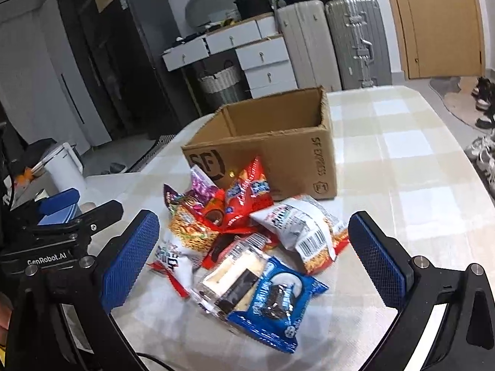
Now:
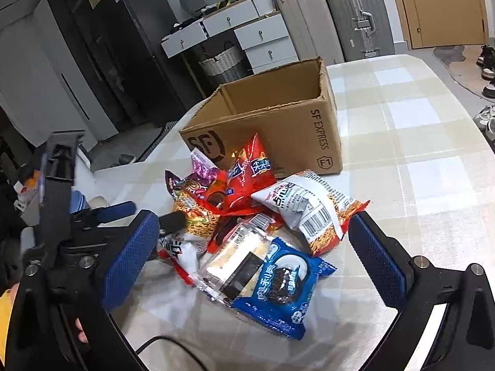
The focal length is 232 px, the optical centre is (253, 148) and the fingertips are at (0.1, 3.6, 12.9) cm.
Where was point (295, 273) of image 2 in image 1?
[290, 290]
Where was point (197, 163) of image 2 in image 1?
[196, 180]
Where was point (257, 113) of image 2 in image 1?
[260, 136]
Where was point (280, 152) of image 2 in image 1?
[279, 176]
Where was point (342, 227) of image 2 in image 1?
[335, 249]
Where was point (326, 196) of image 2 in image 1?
[322, 219]
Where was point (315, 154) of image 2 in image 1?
[312, 179]
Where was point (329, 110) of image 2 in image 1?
[328, 138]
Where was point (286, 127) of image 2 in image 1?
[287, 152]
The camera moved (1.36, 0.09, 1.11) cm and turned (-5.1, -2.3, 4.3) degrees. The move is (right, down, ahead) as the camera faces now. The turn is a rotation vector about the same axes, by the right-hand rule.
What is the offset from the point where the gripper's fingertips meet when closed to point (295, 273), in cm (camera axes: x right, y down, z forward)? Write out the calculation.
In image 1: (290, 290)
Lens distortion: too large to triangulate
Depth by eye ≈ 18.4 cm
Right of the camera ≈ 3.8 cm
Down from the camera ≈ 11.3 cm
Offset = (right, down, depth) - fingertips = (3.8, 11.3, 18.4) - (0.1, 3.6, 12.9) = (3.7, 7.7, 5.5) cm
Is that point where the fingertips would close? no
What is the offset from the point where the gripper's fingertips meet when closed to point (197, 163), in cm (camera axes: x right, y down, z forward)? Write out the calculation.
In image 1: (196, 180)
Lens distortion: small
Corrected for the turn = (196, 180) rotated by (5.1, 2.3, -4.3) degrees = (208, 163)
Parallax in x = 208 - 197 = 11 px
Pixels from centre = 208 - 253 = -45 px
Depth = (focal length × move right - pixels from centre × move ahead) / parallax = (232 × 1.36 - (-45) × 1.11) / 11 = (315.52 - (-49.95)) / 11 = 365.47 / 11 = 33.2 cm
Right of the camera ≈ -8.2 cm
Down from the camera ≈ 2.2 cm
Offset = (right, down, depth) - fingertips = (-8.2, 2.2, 33.2) - (0.1, 3.6, 12.9) = (-8.3, -1.4, 20.3) cm
Is that point where the fingertips would close? no
